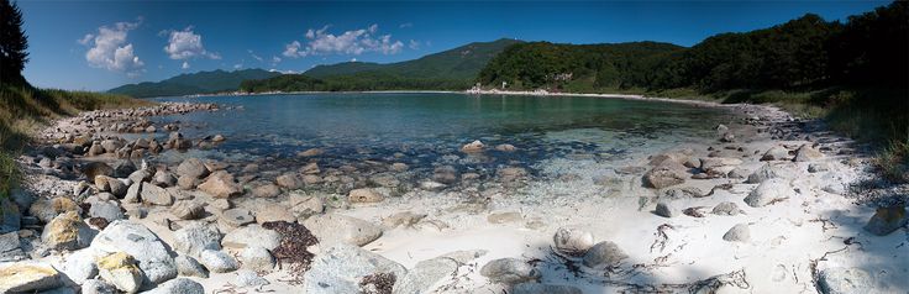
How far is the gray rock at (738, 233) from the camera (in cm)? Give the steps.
Edges: (722, 236), (750, 236)
True span ≈ 38.8 cm
Apparent span = 750 − 722 = 28 px
Focal length ≈ 450 px
Depth = focal length × true span / apparent span = 450 × 38.8 / 28 = 623.6 cm
